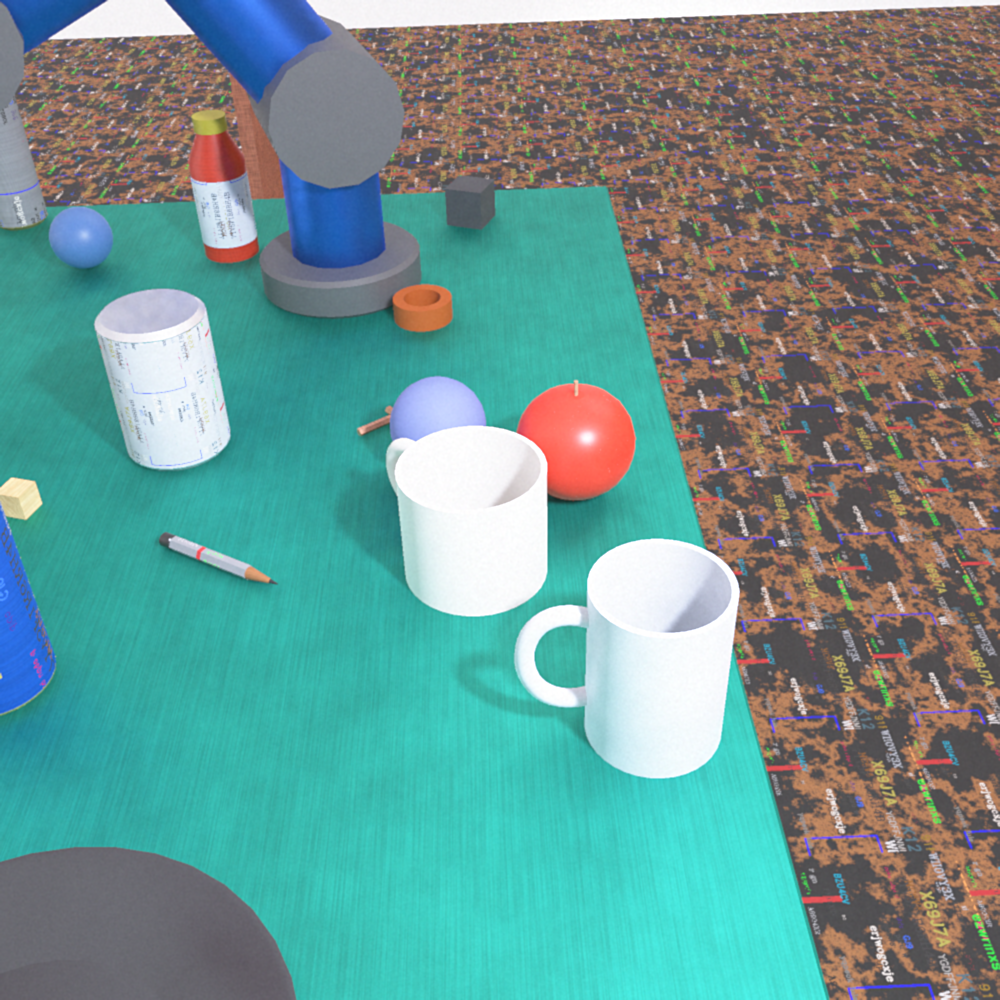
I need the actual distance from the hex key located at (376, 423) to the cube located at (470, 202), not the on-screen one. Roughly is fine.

about 37 cm

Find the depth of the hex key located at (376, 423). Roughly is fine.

about 86 cm

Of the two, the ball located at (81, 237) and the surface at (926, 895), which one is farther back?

the surface at (926, 895)

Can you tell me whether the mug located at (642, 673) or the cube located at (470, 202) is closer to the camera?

the mug

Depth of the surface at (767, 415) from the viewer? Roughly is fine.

about 244 cm

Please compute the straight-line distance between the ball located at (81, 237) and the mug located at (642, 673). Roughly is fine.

about 76 cm

